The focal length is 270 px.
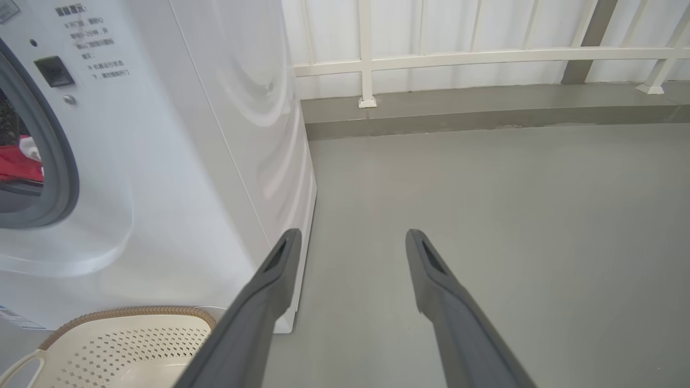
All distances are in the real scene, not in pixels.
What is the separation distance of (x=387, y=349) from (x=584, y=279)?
0.456 meters

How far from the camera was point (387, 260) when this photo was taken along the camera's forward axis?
63.9cm

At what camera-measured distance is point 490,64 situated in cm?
119.2

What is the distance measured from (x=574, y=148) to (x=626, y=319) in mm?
682

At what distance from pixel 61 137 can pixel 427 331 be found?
0.591m

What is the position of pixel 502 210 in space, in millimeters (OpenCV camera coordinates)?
(439, -13, 726)

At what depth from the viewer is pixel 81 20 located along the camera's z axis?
0.543 ft

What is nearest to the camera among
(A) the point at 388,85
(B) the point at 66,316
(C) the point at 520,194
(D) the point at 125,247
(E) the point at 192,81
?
(E) the point at 192,81

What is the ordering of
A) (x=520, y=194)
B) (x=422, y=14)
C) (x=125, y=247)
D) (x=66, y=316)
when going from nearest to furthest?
(x=125, y=247) < (x=66, y=316) < (x=520, y=194) < (x=422, y=14)

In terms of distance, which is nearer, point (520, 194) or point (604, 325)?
point (604, 325)

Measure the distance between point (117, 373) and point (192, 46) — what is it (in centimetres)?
58.9

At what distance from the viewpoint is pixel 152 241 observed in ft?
1.035

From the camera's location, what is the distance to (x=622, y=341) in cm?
45.1

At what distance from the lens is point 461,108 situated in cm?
107.4

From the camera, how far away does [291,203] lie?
0.538 m

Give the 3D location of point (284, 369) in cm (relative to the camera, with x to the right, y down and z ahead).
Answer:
(-10.9, 28.1, 47.9)

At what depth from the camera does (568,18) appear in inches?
37.75

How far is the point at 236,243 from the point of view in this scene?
31.6 cm

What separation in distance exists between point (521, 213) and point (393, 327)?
487 mm

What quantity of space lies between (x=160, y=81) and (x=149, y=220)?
16.3cm

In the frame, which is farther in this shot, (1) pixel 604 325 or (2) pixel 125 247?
(1) pixel 604 325

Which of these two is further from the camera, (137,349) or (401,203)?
(401,203)

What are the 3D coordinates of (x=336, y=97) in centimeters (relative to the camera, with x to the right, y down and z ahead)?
(-3.8, -56.1, 125.3)
